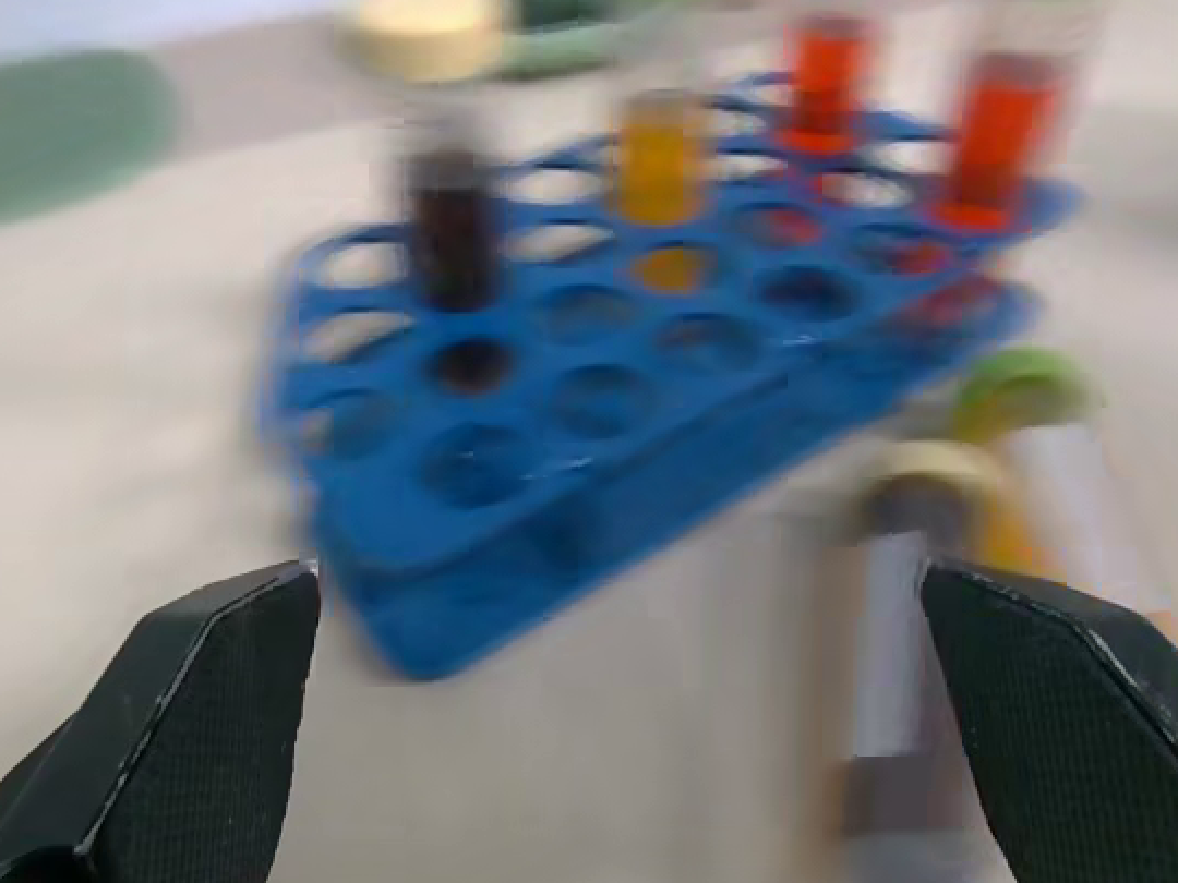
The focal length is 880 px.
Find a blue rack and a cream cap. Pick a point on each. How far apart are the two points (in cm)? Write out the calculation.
Blue rack: pixel (459, 522), depth ≈ 18.3 cm
Cream cap: pixel (409, 33), depth ≈ 18.5 cm
Gap in the image plane ≈ 10.4 cm
Depth gap = 18.5 - 18.3 = 0.2 cm
Straight-line distance = √(gap in the image plane² + depth gap²) = √(10.4² + 0.2²) = 10.4 cm
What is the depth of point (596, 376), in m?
0.22
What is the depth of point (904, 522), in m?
0.20
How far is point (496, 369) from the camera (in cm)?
22.7
